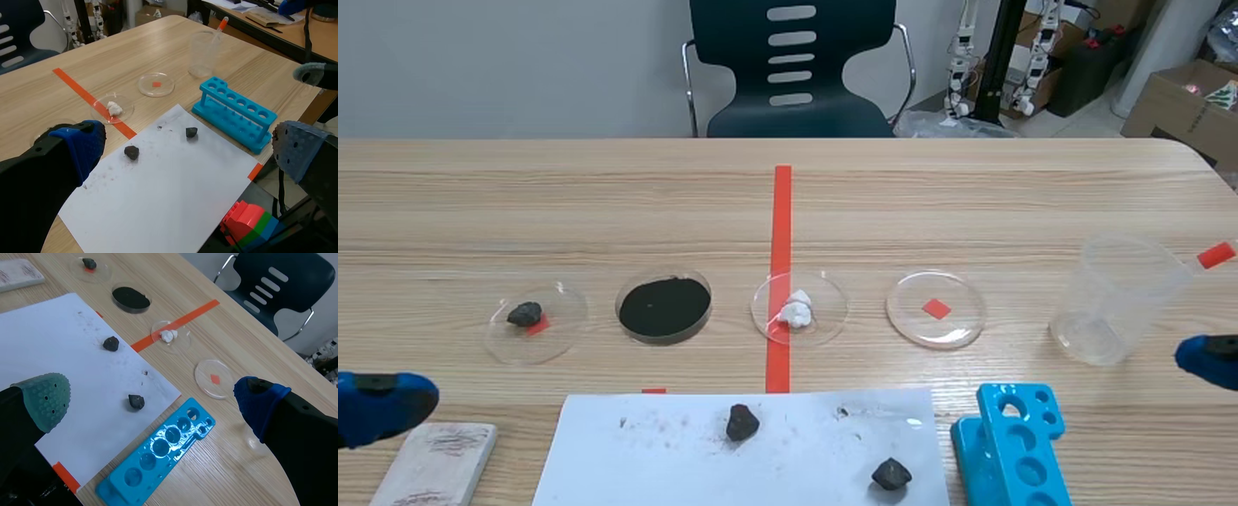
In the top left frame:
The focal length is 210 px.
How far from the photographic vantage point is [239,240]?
0.943 feet

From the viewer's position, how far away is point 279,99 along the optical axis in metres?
0.507

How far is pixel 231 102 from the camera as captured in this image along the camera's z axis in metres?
0.372

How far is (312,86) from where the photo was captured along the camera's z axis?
55.1 cm

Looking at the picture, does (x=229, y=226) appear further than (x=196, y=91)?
No

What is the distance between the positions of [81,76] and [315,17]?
1.017 meters

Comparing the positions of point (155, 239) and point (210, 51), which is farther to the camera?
point (210, 51)

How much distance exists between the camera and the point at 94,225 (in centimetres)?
29.2

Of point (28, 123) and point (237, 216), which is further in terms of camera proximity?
point (28, 123)

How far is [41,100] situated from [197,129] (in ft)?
1.159

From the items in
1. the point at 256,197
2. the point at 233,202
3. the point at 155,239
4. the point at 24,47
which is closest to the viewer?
the point at 155,239

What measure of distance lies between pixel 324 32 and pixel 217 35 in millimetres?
610

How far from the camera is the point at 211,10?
96.7 centimetres

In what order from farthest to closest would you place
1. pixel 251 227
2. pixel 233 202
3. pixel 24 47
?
pixel 24 47
pixel 233 202
pixel 251 227

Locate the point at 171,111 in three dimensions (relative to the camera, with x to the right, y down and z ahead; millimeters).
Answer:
(1, -41, 447)

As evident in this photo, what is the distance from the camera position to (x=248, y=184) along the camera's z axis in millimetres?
347

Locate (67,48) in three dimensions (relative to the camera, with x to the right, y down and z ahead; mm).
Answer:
(-979, -774, 1947)

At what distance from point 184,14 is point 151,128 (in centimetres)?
246.1

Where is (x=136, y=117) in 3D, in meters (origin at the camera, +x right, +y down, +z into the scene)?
(-0.073, -0.028, 0.441)

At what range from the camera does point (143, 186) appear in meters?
0.336

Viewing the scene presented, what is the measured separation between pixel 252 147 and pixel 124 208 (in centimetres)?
25.0

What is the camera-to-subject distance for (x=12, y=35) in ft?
3.317

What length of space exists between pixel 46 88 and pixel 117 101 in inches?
7.11
